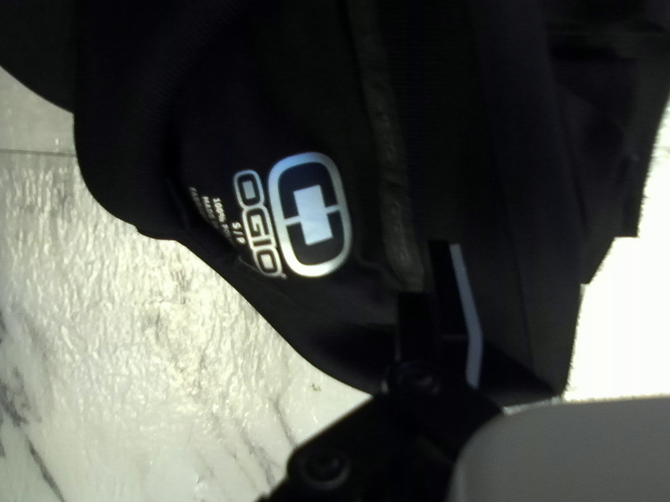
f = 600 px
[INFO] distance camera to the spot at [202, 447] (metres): 0.286
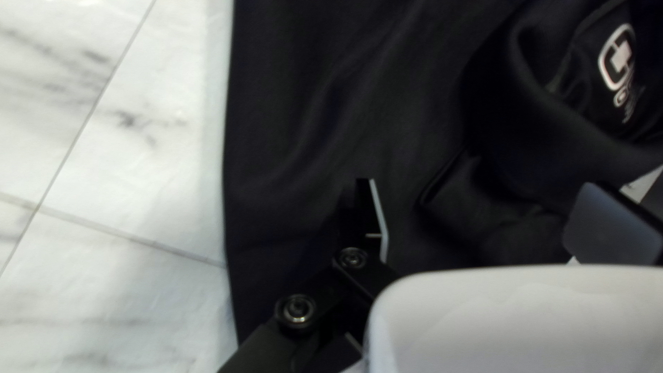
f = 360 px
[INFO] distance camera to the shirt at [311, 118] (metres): 0.149
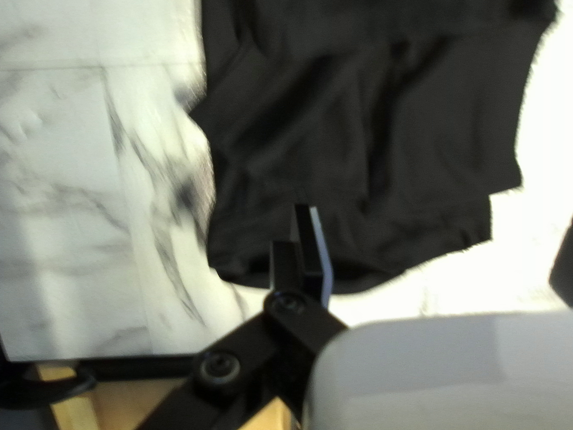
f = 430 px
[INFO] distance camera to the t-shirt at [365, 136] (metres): 0.359
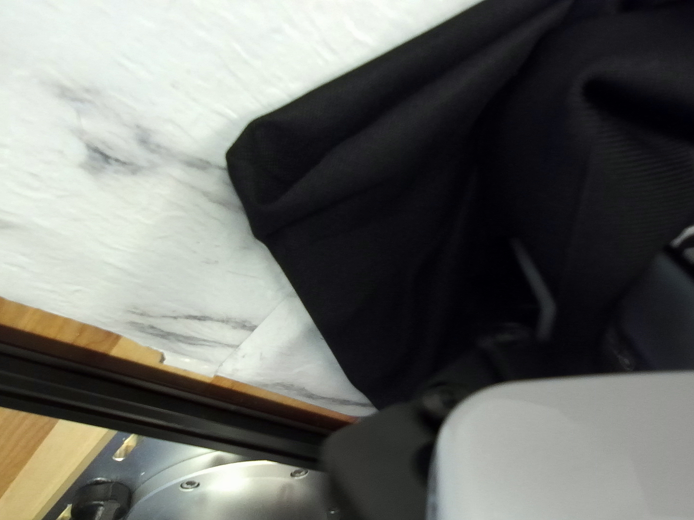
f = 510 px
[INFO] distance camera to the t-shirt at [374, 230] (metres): 0.174
